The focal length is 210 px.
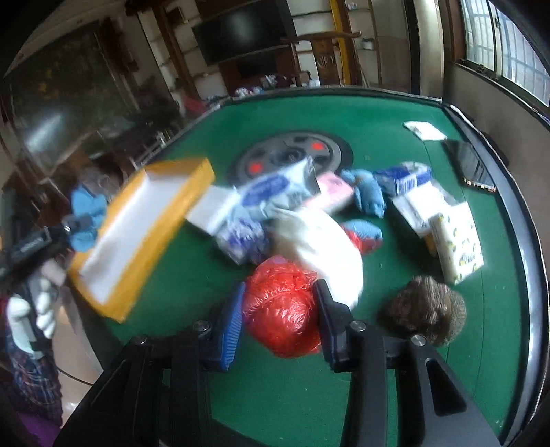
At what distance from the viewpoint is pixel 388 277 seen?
19.0 centimetres

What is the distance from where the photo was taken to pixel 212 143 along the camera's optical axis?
49.2cm

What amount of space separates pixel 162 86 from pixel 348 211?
359.1 centimetres

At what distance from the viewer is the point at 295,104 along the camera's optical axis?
54.7 centimetres

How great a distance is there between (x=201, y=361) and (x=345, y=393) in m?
0.15

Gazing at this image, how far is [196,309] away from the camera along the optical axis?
0.22 metres

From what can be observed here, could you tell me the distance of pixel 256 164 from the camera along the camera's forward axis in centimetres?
36.9

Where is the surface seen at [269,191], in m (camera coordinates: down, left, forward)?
(-0.051, 0.008, 0.259)

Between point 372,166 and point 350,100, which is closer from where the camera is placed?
point 372,166

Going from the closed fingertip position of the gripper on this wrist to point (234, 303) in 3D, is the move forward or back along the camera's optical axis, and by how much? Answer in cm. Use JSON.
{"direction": "back", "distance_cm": 3.4}

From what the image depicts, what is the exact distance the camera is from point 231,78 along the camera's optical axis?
2185 mm

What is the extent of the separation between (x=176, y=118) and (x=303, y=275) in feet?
7.54

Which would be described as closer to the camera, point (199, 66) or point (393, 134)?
point (393, 134)

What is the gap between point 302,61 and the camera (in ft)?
5.92

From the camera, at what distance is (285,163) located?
13.76 inches

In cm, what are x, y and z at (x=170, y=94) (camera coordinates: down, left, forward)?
(-214.9, 163.8, 245.3)

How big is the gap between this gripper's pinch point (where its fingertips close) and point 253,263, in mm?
99

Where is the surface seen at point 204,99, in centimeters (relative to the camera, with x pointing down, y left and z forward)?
(-194.9, 105.2, 253.1)

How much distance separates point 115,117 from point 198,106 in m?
1.32

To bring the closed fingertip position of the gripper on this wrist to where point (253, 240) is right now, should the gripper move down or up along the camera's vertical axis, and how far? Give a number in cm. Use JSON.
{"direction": "up", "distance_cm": 2.8}

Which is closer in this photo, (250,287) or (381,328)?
(250,287)

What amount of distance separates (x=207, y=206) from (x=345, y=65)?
2298mm

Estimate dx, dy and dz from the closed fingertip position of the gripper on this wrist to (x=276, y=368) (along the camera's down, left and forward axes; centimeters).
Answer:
(8.6, 0.1, 3.4)

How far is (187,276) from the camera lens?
0.25m

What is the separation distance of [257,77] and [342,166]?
2574mm

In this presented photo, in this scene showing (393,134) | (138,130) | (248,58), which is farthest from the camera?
(248,58)

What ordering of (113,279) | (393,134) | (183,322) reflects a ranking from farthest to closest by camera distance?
(393,134), (113,279), (183,322)
